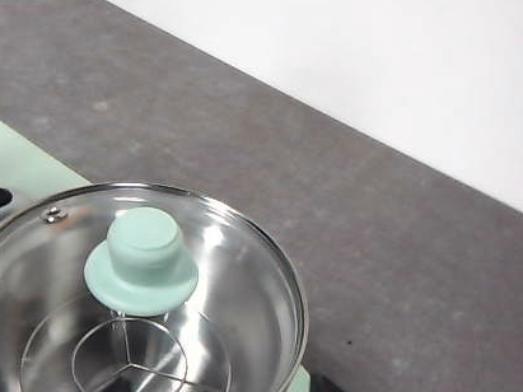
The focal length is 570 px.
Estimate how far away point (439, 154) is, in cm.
64.5
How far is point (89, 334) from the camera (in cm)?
30.5
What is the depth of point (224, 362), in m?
0.313
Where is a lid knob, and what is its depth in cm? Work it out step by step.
Position in the image: (141, 271)
Edges: (115, 219), (161, 313)
Span in pixels = sqrt((161 - 115)^2 + (313 - 219)^2) = 105 px
Real span: about 4.4 cm
Distance from the camera = focal length * real span / span in pixels = 570 * 4.4 / 105 = 23.9 cm
